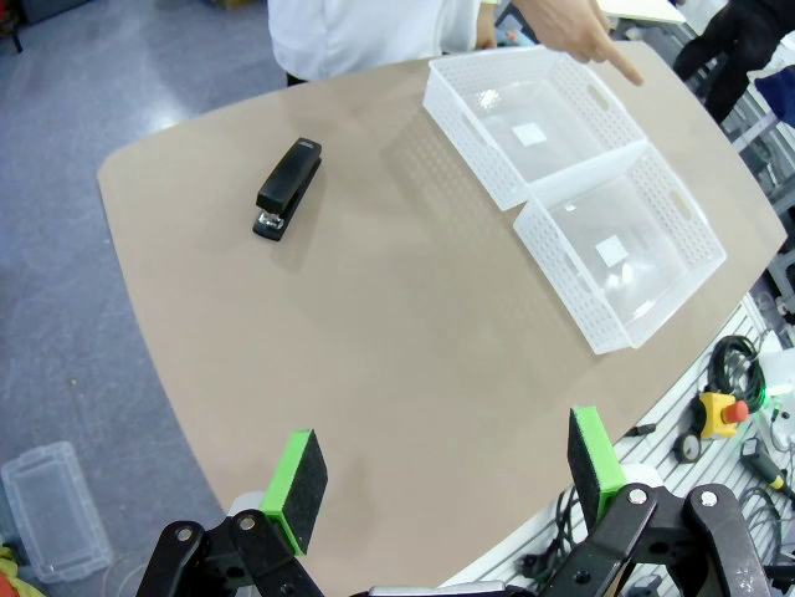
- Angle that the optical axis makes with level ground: 65 degrees
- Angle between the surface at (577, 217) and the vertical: 90 degrees
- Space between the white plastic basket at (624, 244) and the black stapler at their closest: 174mm
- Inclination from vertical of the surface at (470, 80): 10 degrees
